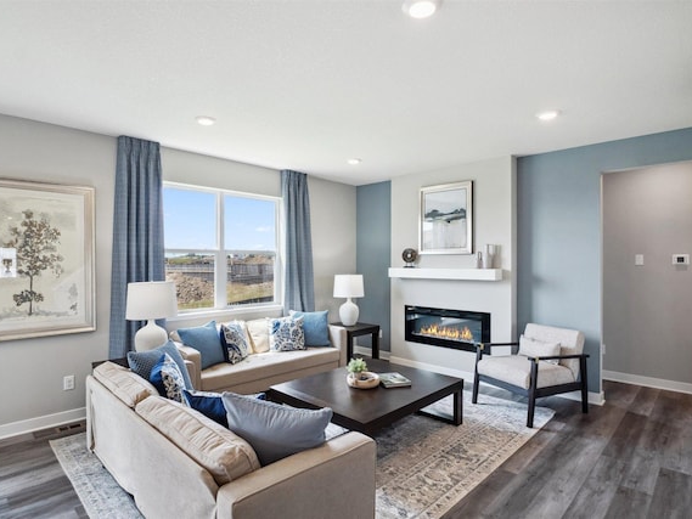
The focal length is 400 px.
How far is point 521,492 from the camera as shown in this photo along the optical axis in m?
2.48

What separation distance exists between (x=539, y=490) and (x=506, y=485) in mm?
186

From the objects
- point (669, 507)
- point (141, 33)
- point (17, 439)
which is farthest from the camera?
point (17, 439)

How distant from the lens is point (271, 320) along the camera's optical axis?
4537mm

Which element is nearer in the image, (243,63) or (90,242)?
(243,63)

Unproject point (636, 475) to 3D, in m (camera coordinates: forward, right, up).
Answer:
(2.69, 1.89, -1.41)

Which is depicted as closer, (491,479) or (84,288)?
(491,479)

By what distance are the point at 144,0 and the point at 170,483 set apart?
6.81 ft

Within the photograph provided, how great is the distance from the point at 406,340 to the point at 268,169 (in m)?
2.87

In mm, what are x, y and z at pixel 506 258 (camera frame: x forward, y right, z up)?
(4521, 1772, 12)

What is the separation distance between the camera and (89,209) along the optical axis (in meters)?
3.47

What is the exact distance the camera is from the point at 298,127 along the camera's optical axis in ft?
11.3

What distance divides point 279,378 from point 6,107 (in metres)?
3.15

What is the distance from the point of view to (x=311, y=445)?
1.67 meters

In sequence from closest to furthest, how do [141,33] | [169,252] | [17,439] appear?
[141,33] → [17,439] → [169,252]

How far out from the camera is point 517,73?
2.50 meters

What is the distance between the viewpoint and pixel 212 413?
1865 millimetres

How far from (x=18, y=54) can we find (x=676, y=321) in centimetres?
609

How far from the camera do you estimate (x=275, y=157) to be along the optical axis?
176 inches

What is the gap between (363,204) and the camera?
619 cm

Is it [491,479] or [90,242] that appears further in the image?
[90,242]

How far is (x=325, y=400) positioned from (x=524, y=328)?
2.72m

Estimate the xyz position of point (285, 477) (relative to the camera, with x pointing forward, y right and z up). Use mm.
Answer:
(1461, -222, -793)
